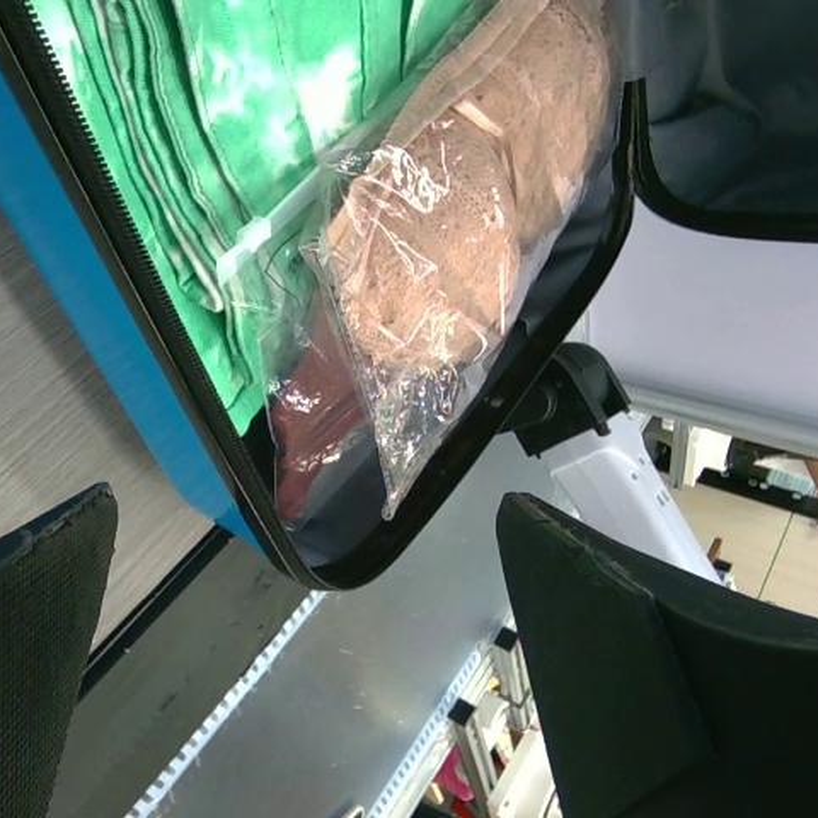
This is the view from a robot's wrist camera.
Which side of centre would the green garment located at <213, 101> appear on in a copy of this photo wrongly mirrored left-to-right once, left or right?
right

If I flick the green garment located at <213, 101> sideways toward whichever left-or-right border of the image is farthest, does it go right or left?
right

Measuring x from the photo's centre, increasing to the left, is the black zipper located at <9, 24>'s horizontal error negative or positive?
positive

